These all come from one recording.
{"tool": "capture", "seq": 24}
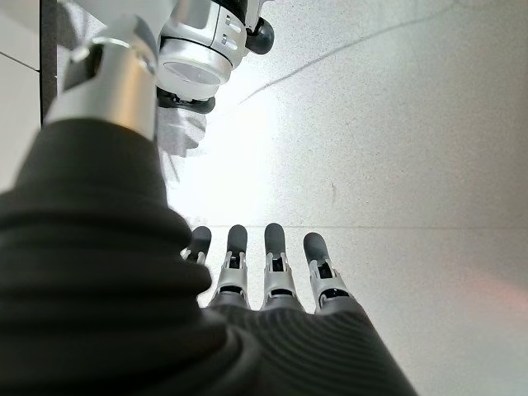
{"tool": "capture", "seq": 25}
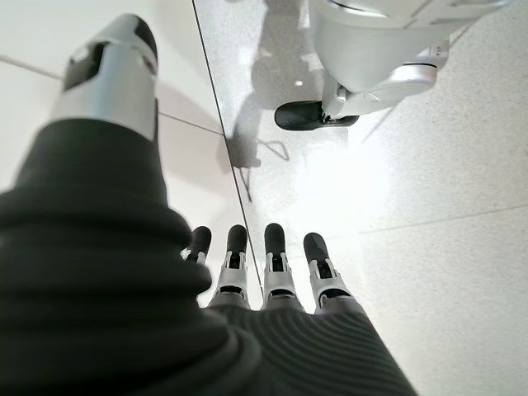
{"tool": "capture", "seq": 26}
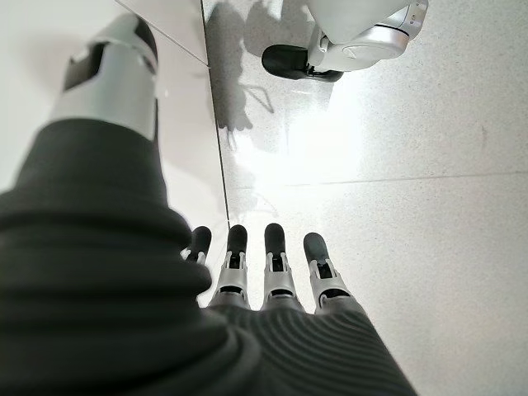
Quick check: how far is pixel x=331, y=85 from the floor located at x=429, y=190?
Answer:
35.6 cm
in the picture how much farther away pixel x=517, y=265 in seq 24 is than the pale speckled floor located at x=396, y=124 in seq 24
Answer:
15.3 cm
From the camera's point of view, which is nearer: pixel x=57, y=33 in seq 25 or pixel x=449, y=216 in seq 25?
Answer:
pixel x=57, y=33 in seq 25
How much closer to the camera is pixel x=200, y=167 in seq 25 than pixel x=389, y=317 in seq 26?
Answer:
33.8 cm
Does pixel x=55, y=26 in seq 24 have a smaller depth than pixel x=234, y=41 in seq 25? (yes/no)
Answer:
yes
